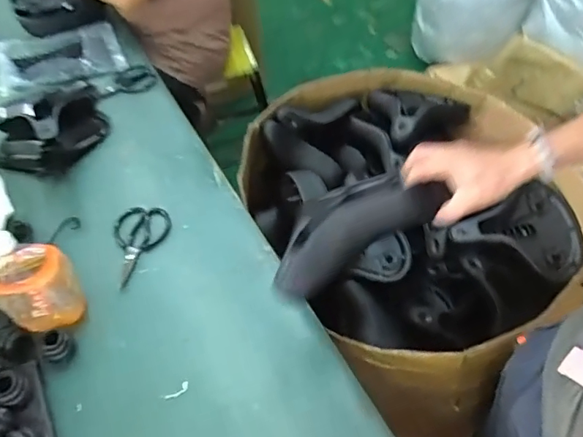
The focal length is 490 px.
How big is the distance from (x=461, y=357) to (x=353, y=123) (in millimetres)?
618

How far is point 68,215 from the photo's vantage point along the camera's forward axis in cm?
94.3

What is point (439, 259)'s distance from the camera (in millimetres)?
1083

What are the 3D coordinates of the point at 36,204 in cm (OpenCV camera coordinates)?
(-49.7, -2.6, 96.5)

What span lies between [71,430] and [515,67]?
2.034 metres

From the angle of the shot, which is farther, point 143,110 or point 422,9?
point 422,9

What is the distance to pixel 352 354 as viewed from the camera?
826mm

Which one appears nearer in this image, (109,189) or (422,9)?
(109,189)

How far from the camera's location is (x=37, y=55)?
52.13 inches

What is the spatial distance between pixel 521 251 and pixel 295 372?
1.727ft

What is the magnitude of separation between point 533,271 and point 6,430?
0.933 m

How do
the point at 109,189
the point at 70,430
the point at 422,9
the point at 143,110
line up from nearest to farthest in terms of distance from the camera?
the point at 70,430, the point at 109,189, the point at 143,110, the point at 422,9

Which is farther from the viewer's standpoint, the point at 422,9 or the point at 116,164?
the point at 422,9

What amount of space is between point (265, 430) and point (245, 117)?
152.8 cm

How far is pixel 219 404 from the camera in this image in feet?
2.511

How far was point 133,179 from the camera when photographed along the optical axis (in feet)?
3.218

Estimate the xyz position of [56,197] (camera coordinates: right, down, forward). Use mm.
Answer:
(-460, -41, 968)

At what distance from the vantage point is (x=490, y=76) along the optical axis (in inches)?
80.99

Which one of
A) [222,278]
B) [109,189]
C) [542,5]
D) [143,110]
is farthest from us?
[542,5]

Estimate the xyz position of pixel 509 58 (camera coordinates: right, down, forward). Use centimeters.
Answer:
(89.8, -66.1, 203.3)

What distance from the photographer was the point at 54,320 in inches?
30.58

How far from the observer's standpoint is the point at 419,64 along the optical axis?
8.584 ft

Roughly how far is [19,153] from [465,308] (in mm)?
990
